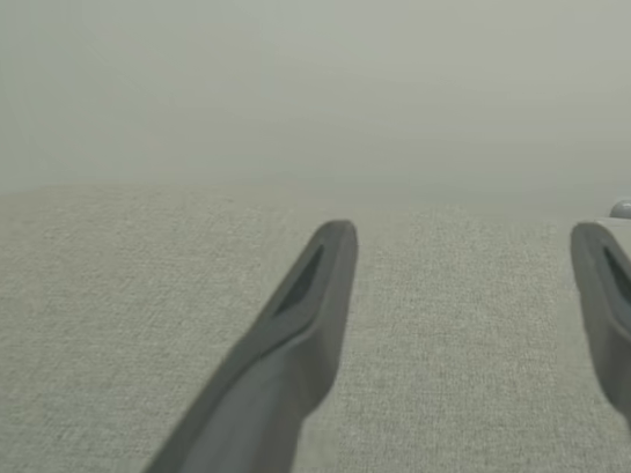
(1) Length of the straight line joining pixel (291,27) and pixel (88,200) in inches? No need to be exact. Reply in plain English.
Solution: I'd say 13 inches.
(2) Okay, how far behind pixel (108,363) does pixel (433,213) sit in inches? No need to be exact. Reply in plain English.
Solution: Around 5 inches deeper.
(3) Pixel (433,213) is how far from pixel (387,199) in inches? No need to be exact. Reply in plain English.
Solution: I'd say 13 inches.
